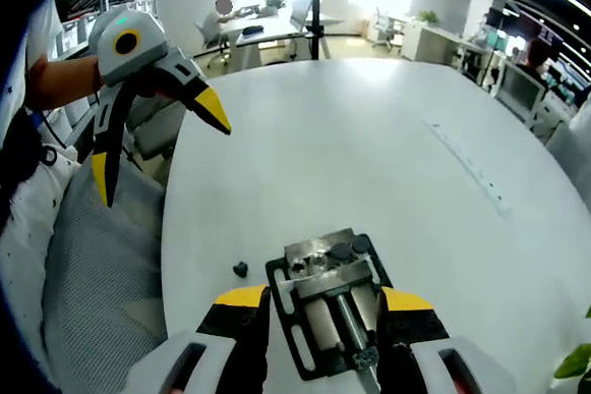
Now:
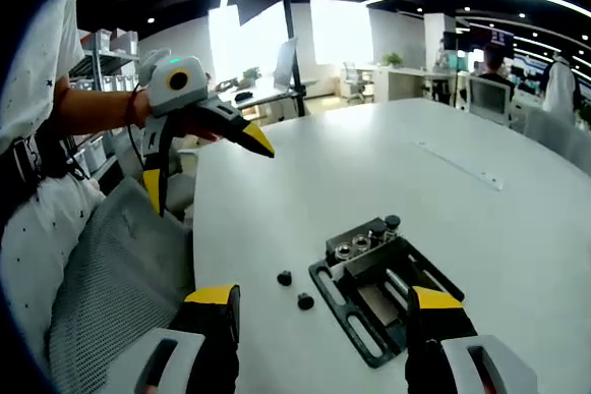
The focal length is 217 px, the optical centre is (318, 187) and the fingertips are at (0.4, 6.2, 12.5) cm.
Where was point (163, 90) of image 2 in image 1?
[110, 55]
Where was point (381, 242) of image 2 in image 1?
[342, 264]
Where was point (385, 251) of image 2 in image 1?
[342, 277]
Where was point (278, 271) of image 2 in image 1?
[235, 261]
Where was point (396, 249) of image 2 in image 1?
[355, 277]
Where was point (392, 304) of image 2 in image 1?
[335, 331]
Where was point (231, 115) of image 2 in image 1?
[188, 77]
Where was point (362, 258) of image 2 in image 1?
[315, 279]
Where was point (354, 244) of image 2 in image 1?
[311, 261]
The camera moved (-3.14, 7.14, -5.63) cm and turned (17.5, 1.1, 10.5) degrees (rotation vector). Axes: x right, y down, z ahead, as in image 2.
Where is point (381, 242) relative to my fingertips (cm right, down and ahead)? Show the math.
Same point in image 1: (342, 264)
Lens distortion: small
With the camera's turn undone = (342, 264) rotated by (-17.5, -1.1, -10.5) degrees = (364, 343)
Disparity in y = 343 − 242 = 101 px
Pixels from centre = 343 − 187 = 156 px
Depth = (focal length × move down − pixels from centre × move ahead) / disparity = (217 × 7.14 − 156 × (-5.63)) / 101 = (1549.38 − (-878.28)) / 101 = 2427.66 / 101 = 24.0 cm
Right of the camera ≈ 7.4 cm
Down from the camera ≈ 6.5 cm
Offset = (right, down, depth) − fingertips = (7.4, 6.5, 24.0) − (0.4, 6.2, 12.5) = (7.0, 0.3, 11.5) cm
Between the fingers? no
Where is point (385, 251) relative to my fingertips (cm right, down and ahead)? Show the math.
Same point in image 1: (342, 277)
Lens distortion: small
With the camera's turn undone = (342, 277) rotated by (-17.5, -1.1, -10.5) degrees = (368, 361)
Disparity in y = 361 − 251 = 110 px
Pixels from centre = 361 − 187 = 174 px
Depth = (focal length × move down − pixels from centre × move ahead) / disparity = (217 × 7.14 − 174 × (-5.63)) / 110 = (1549.38 − (-979.62)) / 110 = 2529 / 110 = 23.0 cm
Right of the camera ≈ 7.5 cm
Down from the camera ≈ 7.3 cm
Offset = (right, down, depth) − fingertips = (7.5, 7.3, 23.0) − (0.4, 6.2, 12.5) = (7.1, 1.1, 10.5) cm
Between the fingers? no
